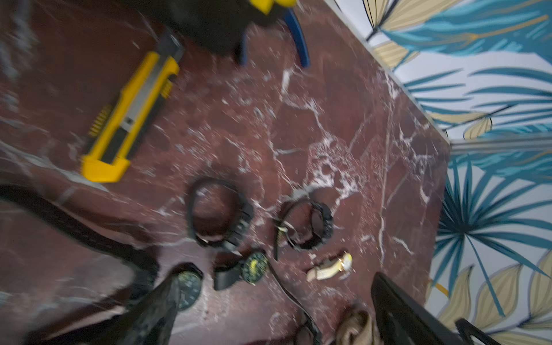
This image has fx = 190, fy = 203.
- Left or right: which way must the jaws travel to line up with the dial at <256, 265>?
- left
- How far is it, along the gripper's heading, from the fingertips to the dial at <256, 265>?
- about 5 in
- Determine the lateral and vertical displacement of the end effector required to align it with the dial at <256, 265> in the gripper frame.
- left 1 in and down 5 in
